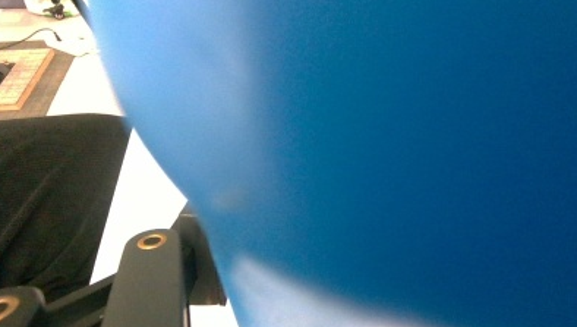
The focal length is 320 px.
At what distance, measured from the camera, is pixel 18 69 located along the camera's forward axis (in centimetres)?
141.2

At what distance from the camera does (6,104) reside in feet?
4.122

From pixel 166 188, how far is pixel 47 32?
1.961m

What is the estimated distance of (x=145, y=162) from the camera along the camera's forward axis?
21.8 centimetres

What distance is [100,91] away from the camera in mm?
1348

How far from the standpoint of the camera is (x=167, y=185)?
8.11 inches

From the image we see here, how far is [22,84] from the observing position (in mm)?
1344

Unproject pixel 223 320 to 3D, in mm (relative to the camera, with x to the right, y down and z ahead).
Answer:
(-31, 75, 152)

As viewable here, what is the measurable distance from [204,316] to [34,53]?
73.66 inches

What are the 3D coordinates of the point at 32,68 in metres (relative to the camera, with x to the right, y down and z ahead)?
(-1.145, -0.426, 1.420)

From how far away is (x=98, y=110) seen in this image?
127.3cm

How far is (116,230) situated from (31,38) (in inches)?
77.68

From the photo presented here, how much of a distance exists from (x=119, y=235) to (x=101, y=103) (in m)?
1.332

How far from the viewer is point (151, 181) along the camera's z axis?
0.208m

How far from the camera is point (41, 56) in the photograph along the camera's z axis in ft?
4.876

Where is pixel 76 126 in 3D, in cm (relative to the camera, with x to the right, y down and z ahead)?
(-23.5, -4.1, 35.1)

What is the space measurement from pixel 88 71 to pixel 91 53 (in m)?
0.145
